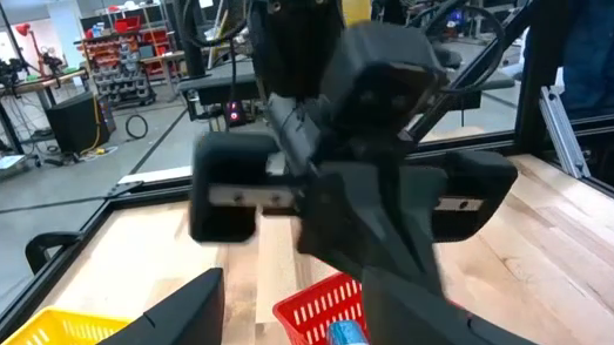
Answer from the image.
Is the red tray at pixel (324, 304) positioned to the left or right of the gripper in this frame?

right

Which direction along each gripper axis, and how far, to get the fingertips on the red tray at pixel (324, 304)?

right 1.7 in, down 5.1 in and forward 7.3 in

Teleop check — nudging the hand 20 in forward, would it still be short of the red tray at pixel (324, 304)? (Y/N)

N

